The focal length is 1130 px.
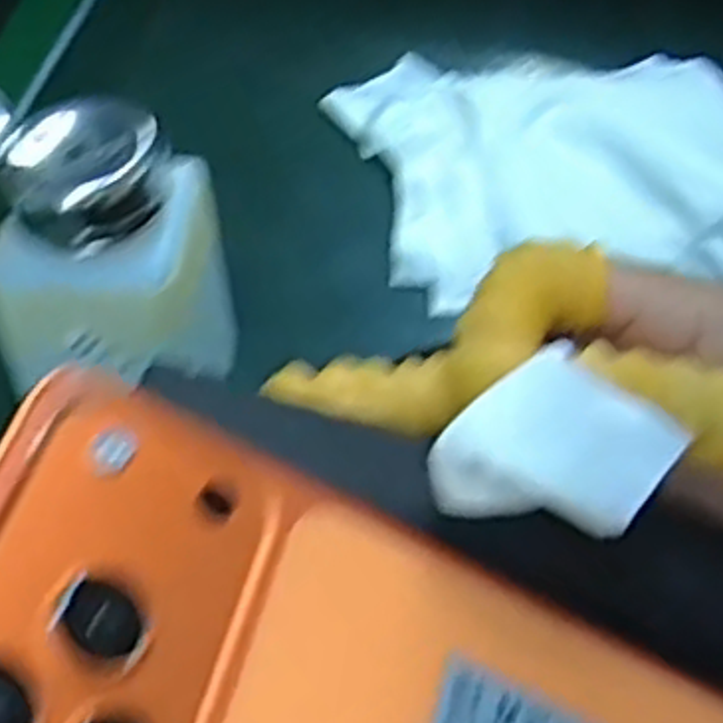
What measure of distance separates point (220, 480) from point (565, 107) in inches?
10.32

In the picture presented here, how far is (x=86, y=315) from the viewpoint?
0.940 ft

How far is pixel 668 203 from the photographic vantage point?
0.375m

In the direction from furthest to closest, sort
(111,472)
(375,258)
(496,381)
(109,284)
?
1. (375,258)
2. (109,284)
3. (496,381)
4. (111,472)

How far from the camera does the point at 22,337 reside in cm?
28.8

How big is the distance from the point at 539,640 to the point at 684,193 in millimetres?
202

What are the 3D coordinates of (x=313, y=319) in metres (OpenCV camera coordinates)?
(-0.016, -0.014, 0.376)

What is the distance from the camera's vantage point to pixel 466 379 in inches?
8.40

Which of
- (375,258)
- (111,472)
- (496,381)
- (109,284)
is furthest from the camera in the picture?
(375,258)

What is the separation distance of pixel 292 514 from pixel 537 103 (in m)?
0.258

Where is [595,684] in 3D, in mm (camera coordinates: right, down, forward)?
(43, 59, 219)

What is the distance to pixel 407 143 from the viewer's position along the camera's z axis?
0.410 meters

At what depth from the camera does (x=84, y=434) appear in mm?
192

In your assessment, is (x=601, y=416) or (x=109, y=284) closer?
(x=601, y=416)

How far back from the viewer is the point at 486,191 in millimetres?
394

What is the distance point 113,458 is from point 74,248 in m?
0.102

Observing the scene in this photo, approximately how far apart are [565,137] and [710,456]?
22.0 cm

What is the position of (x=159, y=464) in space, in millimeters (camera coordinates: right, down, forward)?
(-35, 18, 196)

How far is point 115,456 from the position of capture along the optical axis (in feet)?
0.631

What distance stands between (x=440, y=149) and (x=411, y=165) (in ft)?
0.040

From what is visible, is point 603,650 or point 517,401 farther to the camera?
point 603,650

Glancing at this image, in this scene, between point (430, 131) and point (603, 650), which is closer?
point (603, 650)

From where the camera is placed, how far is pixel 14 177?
270 millimetres
